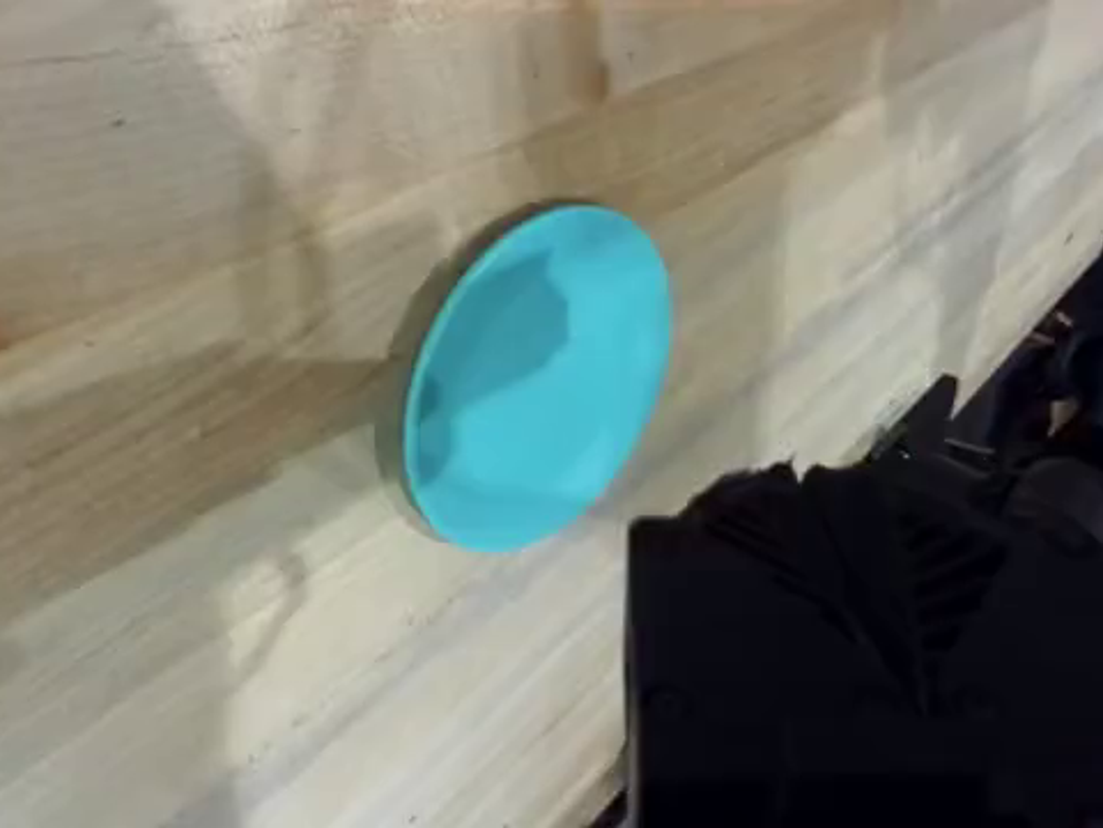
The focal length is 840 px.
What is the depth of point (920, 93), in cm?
40.3
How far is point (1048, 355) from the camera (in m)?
1.465
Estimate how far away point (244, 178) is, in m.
0.176
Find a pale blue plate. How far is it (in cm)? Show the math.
Position in the image: (545, 355)
Edge pixels: (456, 541), (619, 214)
Size in pixels = √((619 − 456)² + (541 − 214)²) = 365 px
Real size ≈ 11.2 cm
Depth = focal length × real size ÷ size in pixels = 840 × 11.2 ÷ 365 = 25.8 cm
